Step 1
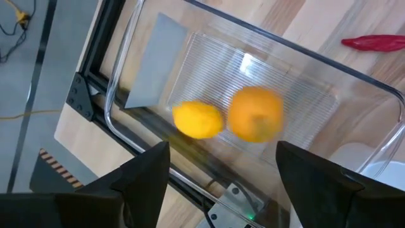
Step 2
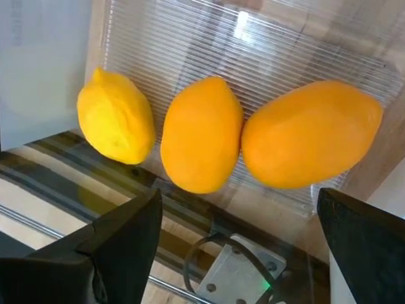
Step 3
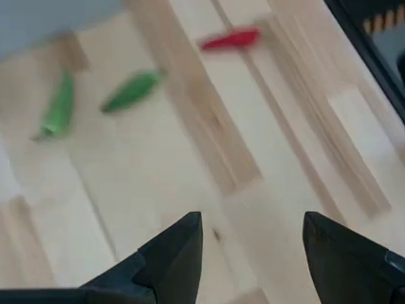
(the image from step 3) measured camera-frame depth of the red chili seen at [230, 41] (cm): 27.3
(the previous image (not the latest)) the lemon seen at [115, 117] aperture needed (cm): 6.0
